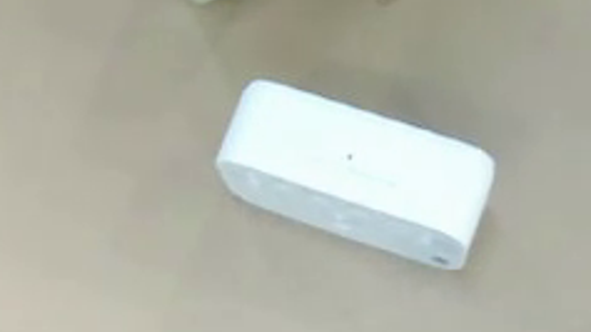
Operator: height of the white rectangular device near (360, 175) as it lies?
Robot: ~7.2 cm
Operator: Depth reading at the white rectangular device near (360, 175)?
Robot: ~43.3 cm
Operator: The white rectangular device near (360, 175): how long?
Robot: ~13.0 cm
